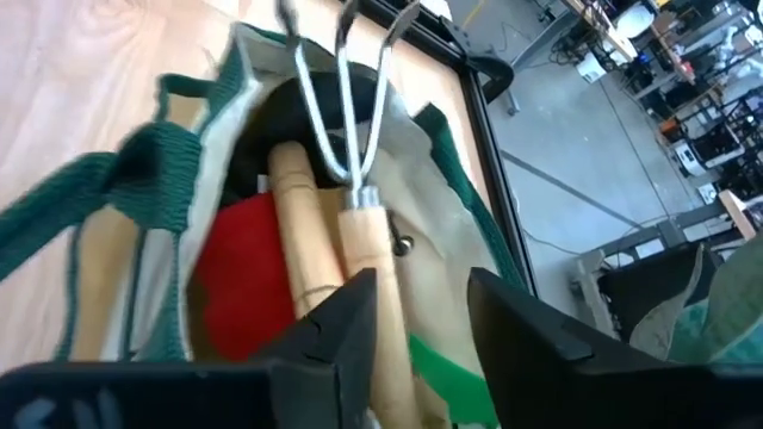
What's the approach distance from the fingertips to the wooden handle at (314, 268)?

13 millimetres

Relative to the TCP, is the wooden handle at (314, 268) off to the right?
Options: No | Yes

No

